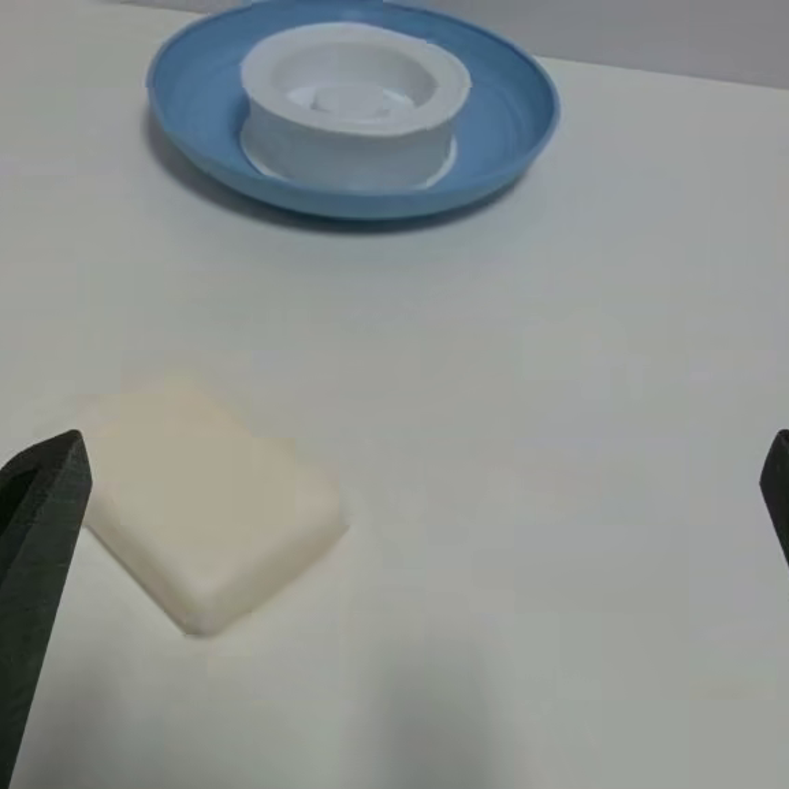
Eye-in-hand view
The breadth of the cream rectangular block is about 5.7cm.
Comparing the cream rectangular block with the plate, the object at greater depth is the plate.
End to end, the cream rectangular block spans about 8.5cm.
